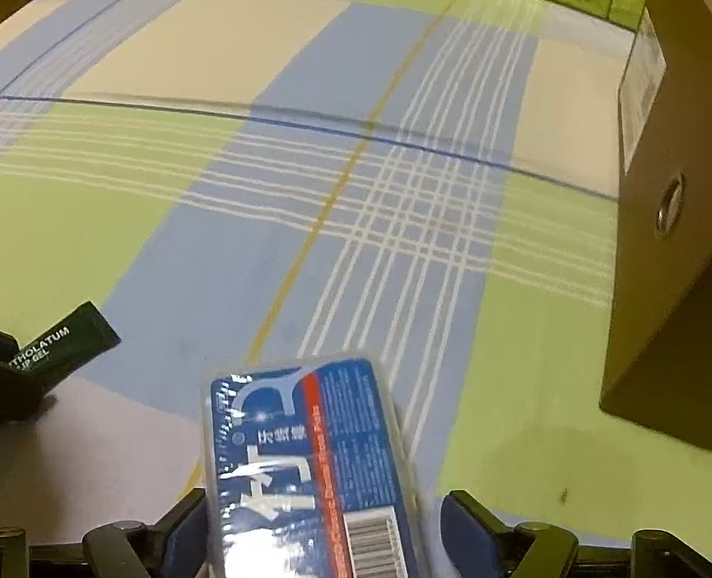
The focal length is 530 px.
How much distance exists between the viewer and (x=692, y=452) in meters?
0.17

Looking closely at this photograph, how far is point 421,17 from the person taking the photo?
1.198ft

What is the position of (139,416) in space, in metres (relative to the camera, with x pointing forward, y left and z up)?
(0.174, 0.075, -0.043)

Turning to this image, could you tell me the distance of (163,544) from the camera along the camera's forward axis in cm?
9.4

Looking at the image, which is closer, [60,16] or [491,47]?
[491,47]

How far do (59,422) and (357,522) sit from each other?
4.78 inches

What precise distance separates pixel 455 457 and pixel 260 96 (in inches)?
8.84

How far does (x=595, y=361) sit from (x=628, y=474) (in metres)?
0.05

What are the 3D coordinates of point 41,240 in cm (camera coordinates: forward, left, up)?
(22.8, 14.8, 2.8)

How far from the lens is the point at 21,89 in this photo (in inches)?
12.77

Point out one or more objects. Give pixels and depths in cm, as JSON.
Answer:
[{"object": "blue floss-pick box", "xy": [320, 499], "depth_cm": 11.7}]

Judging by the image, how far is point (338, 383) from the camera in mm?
137

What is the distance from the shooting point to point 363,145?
0.877 ft

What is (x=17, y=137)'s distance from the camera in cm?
28.7

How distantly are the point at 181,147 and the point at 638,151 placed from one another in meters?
0.22

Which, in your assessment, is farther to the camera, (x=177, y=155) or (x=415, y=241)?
(x=177, y=155)

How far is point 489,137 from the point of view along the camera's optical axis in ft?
0.90

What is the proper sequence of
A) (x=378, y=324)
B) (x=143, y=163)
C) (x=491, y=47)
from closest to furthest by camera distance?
(x=378, y=324)
(x=143, y=163)
(x=491, y=47)
